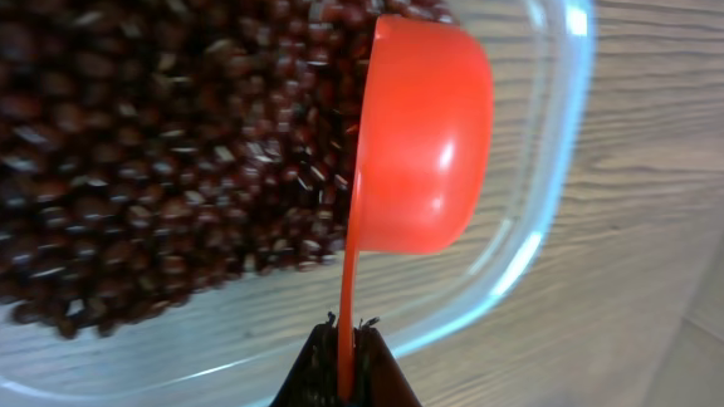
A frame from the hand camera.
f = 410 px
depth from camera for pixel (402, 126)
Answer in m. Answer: 0.094 m
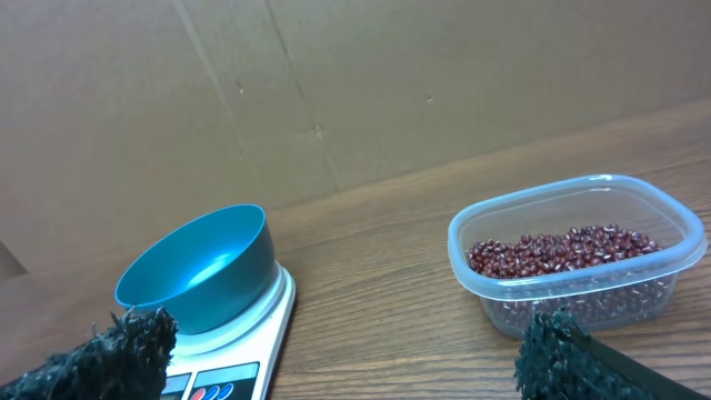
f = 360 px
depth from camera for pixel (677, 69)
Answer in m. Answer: 0.504 m
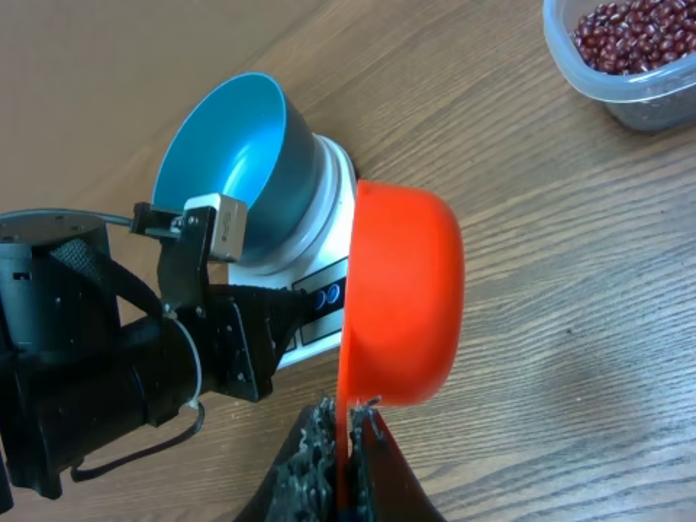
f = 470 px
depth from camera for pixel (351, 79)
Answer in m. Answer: 0.491 m
